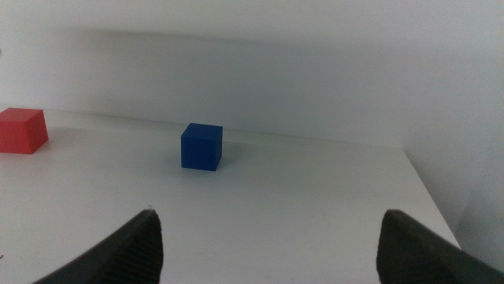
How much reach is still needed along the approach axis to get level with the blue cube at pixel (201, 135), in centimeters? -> 37.8 centimeters
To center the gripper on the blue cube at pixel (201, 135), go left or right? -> left
